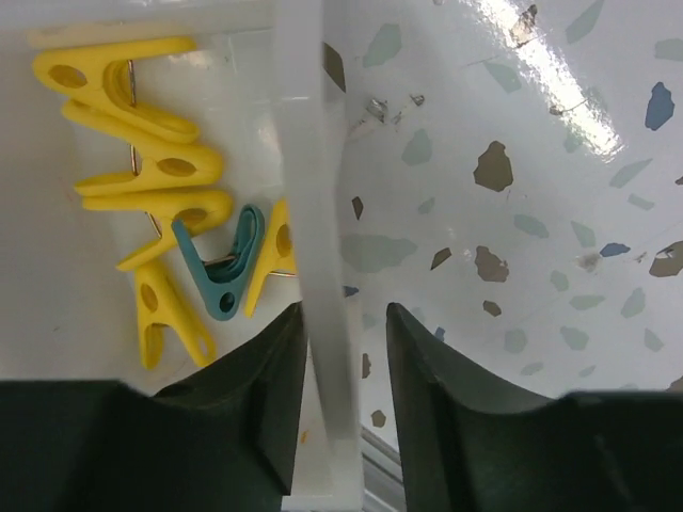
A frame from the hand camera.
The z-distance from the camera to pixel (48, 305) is 156 millimeters.
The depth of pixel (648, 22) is 135 millimeters.
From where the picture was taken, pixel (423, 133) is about 160 millimeters away.
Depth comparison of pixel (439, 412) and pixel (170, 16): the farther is pixel (170, 16).
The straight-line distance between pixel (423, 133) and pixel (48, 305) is 156 millimeters.
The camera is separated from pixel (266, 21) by 144 millimeters.
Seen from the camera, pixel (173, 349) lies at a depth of 217 millimeters.
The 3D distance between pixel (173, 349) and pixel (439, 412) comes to 186 millimeters.
